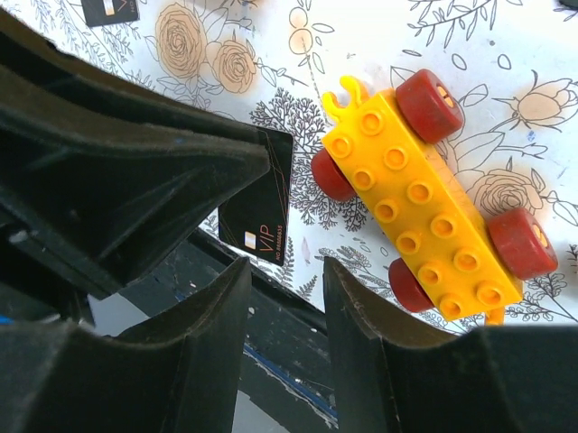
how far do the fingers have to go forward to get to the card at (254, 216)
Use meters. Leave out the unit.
0.065
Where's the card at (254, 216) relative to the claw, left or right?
left
